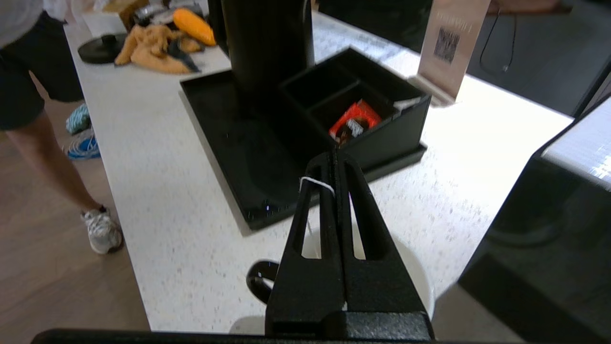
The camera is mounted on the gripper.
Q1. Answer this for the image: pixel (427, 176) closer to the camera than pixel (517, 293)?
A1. No.

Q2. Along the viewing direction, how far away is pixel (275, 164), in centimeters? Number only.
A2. 40

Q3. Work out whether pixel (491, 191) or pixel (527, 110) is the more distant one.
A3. pixel (527, 110)

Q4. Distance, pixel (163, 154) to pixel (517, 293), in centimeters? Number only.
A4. 43

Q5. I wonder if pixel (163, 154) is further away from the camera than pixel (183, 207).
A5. Yes.

